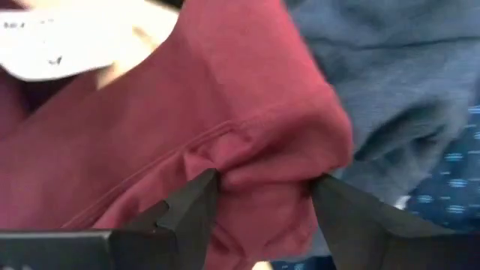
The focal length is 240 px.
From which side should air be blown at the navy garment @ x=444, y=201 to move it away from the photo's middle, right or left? Left
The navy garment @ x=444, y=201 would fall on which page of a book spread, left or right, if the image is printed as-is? Right
